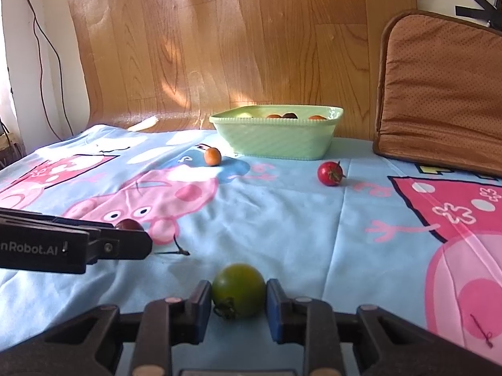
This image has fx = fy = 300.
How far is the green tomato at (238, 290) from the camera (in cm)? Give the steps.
Physical span ~ 2.7 cm
Edges: (236, 263), (241, 317)
Span in the image = sqrt((241 - 236)**2 + (317 - 263)**2) = 54 px
Depth = focal length * physical span / span in the image = 300 * 2.7 / 54 = 15.0 cm
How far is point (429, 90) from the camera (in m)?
0.388
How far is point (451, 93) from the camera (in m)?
0.371
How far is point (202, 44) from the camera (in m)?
0.515
